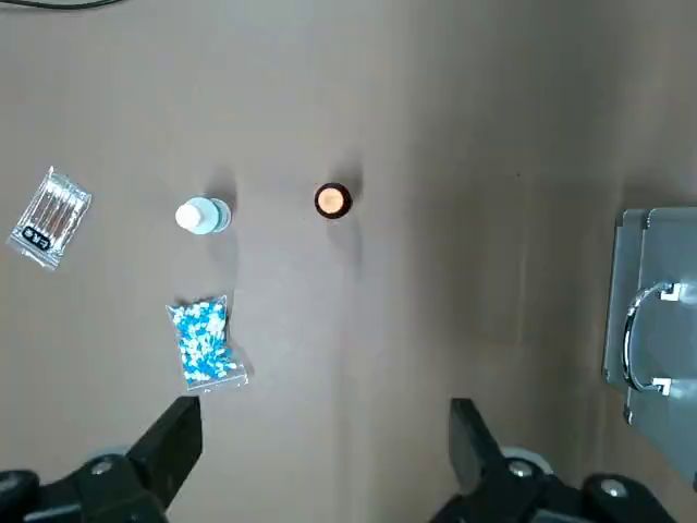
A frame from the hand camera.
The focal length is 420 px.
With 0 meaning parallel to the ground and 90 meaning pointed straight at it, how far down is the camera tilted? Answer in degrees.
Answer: Around 83°
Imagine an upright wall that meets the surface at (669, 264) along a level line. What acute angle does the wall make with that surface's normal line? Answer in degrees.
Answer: Around 82°
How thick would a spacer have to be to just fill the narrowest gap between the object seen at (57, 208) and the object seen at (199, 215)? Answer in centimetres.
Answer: Around 18 centimeters
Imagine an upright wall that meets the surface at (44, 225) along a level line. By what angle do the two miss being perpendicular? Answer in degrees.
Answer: Around 0°
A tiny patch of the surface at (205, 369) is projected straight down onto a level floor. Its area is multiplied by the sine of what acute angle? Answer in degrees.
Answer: Around 85°
